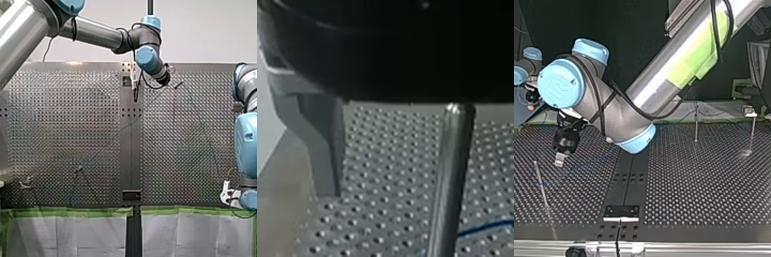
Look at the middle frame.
Query: How far does the spot at pixel (304, 188) lie from the point of view of this shot? Tell me briefly.
Result: 49.5 centimetres or so.
Query: Please tell me the depth of the spot at pixel (382, 232) as seen from the camera. Tell me briefly.
Result: The depth is 44.5 centimetres.
Query: Checking: how far is the spot at pixel (285, 180) from the spot at pixel (304, 188)? Tell me briefly.
Result: They're about 2.0 centimetres apart.
Query: From the spot at pixel (274, 121), how far is the spot at pixel (289, 209)? Tell me briefly.
Result: They're about 83.0 centimetres apart.
Query: Quick one: depth of the spot at pixel (350, 169)? Tell me briefly.
Result: About 53.6 centimetres.
Query: What depth would a depth sensor at the camera report for the spot at pixel (289, 209)? Tell me briefly.
Result: I'd estimate 46.4 centimetres.
